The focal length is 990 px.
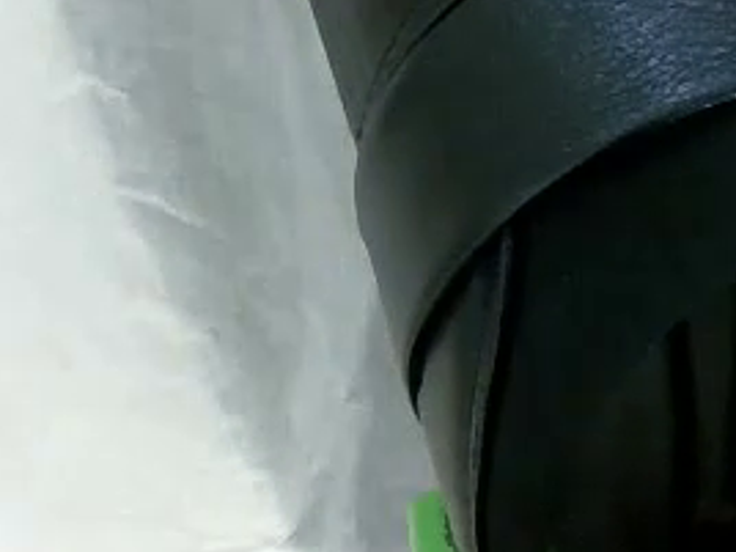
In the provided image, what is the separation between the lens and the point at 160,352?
218 mm

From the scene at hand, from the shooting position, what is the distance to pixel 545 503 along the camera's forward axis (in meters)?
0.095

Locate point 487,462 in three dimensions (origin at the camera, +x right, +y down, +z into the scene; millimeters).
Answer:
(11, 18, 94)

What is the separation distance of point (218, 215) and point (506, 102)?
0.124 meters

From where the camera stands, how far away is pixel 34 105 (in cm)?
20.2

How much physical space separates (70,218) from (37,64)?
3.5 cm

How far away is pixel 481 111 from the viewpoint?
0.094 m

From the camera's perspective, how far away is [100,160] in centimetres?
20.2

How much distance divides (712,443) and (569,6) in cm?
7.3

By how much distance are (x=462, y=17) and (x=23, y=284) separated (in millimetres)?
163

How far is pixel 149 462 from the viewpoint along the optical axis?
239 mm

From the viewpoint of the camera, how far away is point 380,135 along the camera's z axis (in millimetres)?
106

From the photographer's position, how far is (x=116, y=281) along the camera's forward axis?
0.214m

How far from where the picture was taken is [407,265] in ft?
0.328

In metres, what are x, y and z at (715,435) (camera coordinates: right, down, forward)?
(0.049, 0.023, 0.134)

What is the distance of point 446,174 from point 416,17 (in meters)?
0.019

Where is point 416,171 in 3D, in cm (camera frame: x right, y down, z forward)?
(0.5, -1.0, 9.9)
